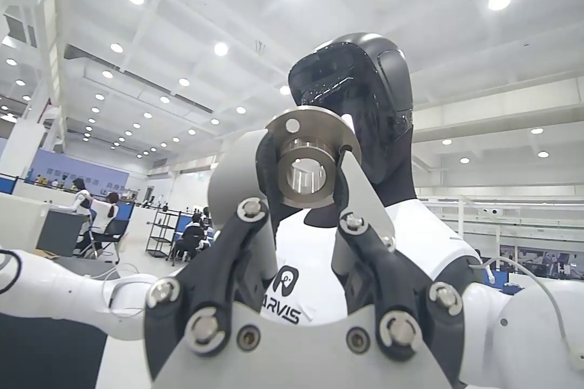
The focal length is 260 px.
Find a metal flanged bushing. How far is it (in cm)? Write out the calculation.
Pixel: (309, 138)
Edge pixels: (307, 106), (326, 204)
Apparent size = √((326 − 307)² + (204 − 106)²) = 100 px
Real size ≈ 5.3 cm
Depth = focal length × real size / apparent size = 260 × 5.3 / 100 = 13.8 cm
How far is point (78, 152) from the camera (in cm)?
655.6
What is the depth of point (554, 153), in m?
5.980
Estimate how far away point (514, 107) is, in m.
5.206
